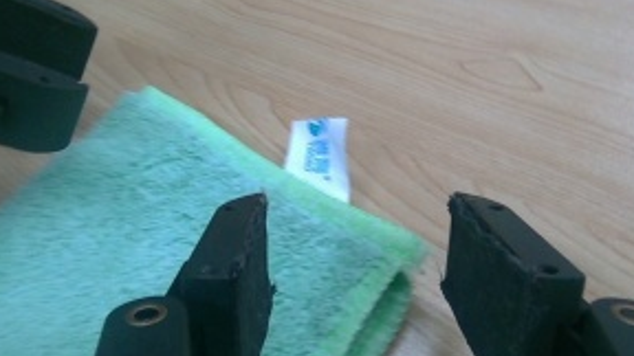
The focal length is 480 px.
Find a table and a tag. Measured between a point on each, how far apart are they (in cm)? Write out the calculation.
Table: at (624, 73), depth ≈ 16.9 cm
Tag: at (320, 157), depth ≈ 15.0 cm
Offset across the image ≈ 11.3 cm
Depth offset = 16.9 - 15.0 = 1.9 cm
Total distance = √(offset across the image² + depth offset²) = √(11.3² + 1.9²) = 11.5 cm
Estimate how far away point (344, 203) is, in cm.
13.8
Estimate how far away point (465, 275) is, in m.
0.087
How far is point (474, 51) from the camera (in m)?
0.187
